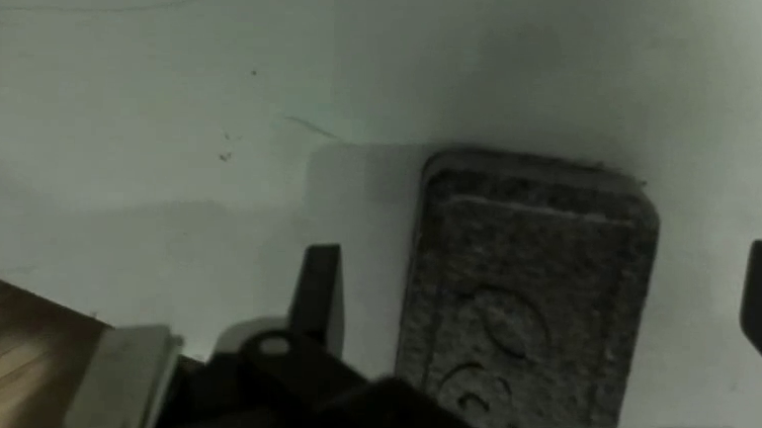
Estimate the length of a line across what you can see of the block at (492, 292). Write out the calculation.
Physical size ≈ 5.1 cm
Opposite edges: (406, 279), (641, 315)
Apparent size = √((641 - 406)² + (315 - 279)²) = 238 px
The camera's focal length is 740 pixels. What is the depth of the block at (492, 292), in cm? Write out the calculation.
Distance from the camera = focal length × physical size / apparent size = 740 × 5.1 / 238 = 15.9 cm
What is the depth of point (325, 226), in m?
0.188
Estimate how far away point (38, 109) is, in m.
0.192
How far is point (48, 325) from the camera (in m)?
0.680
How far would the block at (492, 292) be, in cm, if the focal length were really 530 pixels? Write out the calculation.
Distance from the camera = focal length × physical size / apparent size = 530 × 5.1 / 238 = 11.4 cm
